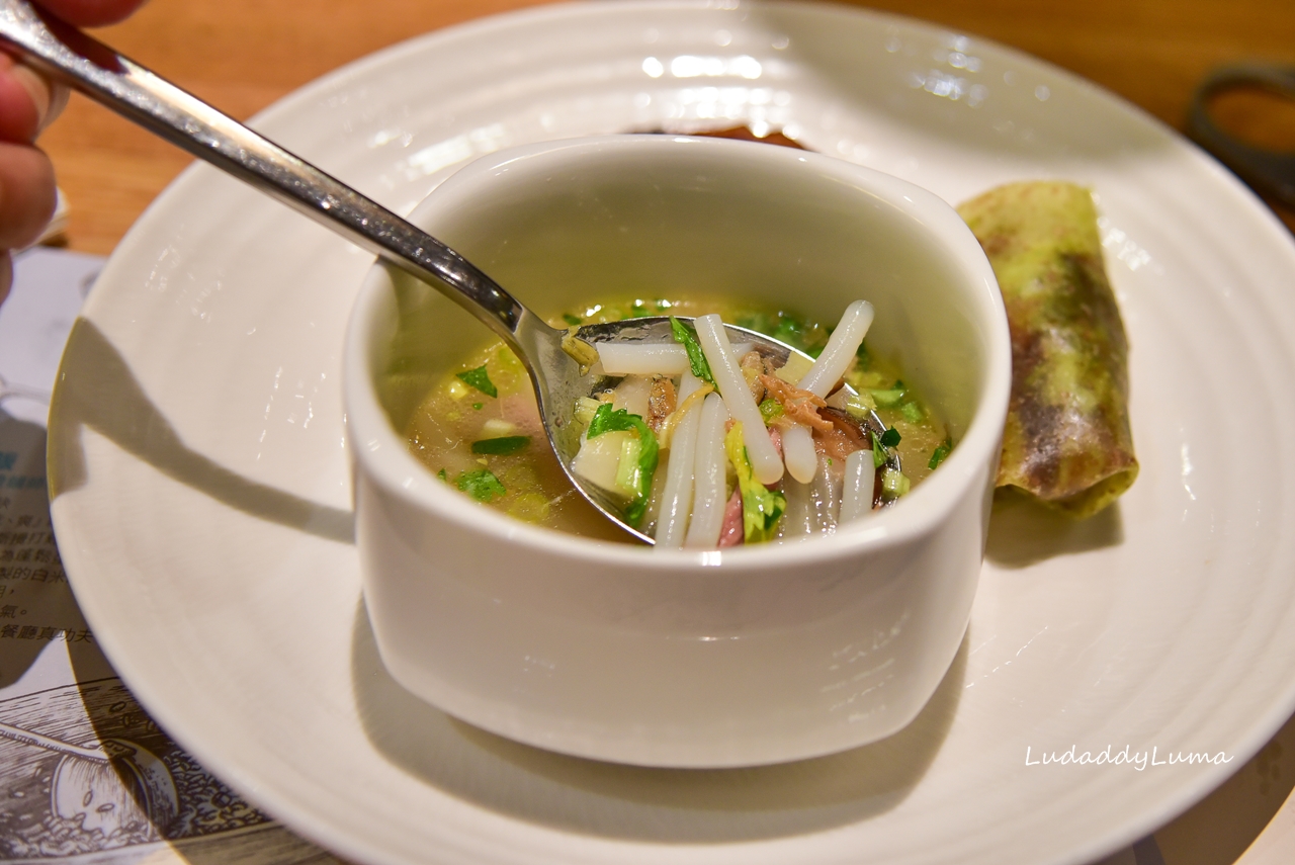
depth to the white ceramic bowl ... 18.0cm.
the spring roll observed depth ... 27.1cm.
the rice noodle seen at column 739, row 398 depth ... 22.9cm.
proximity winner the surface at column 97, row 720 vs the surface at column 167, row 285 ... The surface at column 97, row 720.
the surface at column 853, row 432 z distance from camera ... 24.0cm.
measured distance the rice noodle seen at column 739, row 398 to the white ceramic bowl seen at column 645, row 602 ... 5.9cm.
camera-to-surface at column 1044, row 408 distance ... 26.4cm.
